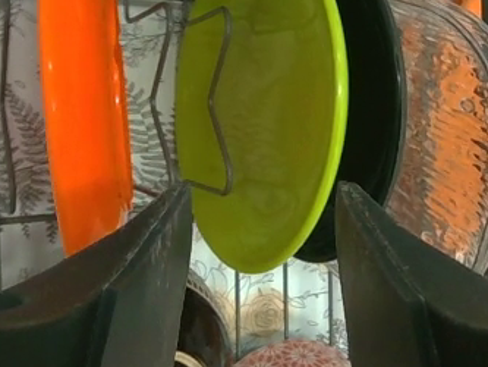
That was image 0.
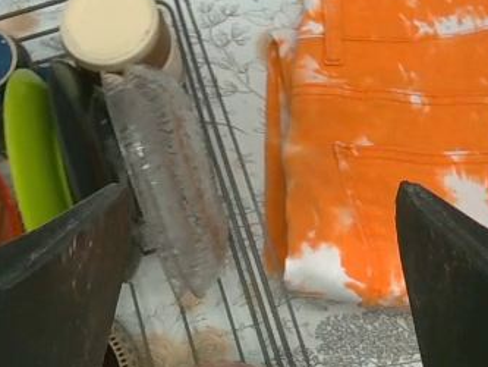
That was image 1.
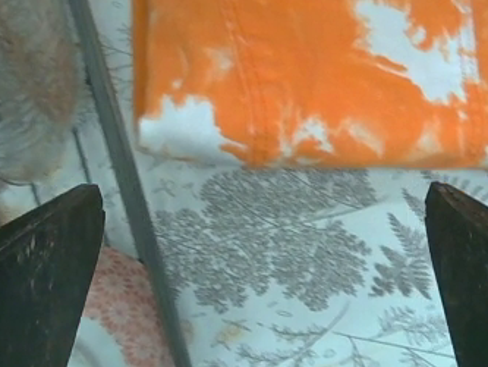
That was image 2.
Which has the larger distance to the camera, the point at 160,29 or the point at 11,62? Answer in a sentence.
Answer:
Between the point at 160,29 and the point at 11,62, the more distant from the lens is the point at 160,29.
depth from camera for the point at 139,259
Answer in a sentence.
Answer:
The point at 139,259 has a depth from the camera of 0.358 meters.
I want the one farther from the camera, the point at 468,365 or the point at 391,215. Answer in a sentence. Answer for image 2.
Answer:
From the camera's viewpoint, the farther of the point at 468,365 and the point at 391,215 is the point at 391,215.
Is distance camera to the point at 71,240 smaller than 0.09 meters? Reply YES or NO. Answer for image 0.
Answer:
NO
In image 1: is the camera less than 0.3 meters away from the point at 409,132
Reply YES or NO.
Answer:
NO
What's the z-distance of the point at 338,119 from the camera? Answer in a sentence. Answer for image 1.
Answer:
The z-distance from the camera to the point at 338,119 is 0.413 meters.
